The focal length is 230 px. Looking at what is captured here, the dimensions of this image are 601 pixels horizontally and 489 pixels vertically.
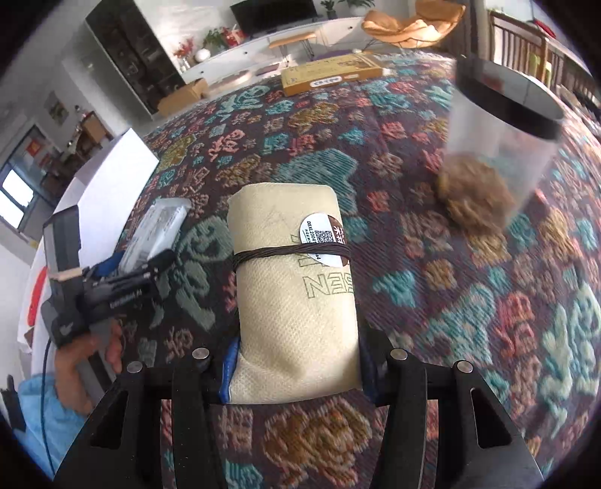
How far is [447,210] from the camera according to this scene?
6.55 inches

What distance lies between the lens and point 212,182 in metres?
0.276

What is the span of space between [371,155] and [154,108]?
3577 millimetres

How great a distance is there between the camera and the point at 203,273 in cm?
21.1

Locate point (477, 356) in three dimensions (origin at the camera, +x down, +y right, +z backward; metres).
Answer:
(0.073, 0.123, -0.109)

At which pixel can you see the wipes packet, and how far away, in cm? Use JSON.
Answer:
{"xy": [158, 233], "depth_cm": 22.4}

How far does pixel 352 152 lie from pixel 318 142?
1.85 inches

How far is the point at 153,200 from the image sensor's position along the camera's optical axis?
30.8 cm

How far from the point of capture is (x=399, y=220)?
17.6 cm

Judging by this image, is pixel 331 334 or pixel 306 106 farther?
pixel 306 106

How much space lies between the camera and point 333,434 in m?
0.116

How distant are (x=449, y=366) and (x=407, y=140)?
0.223 m

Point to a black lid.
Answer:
(510, 108)

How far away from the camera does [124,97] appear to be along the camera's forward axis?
98.74 inches

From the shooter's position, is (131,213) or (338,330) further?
(131,213)

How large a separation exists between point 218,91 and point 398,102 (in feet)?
8.301

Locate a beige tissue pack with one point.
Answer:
(297, 286)

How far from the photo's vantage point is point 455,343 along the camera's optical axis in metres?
0.120

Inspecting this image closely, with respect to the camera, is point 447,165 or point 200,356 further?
point 447,165

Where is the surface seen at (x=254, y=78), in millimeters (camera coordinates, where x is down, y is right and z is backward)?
(-1781, -447, -1920)
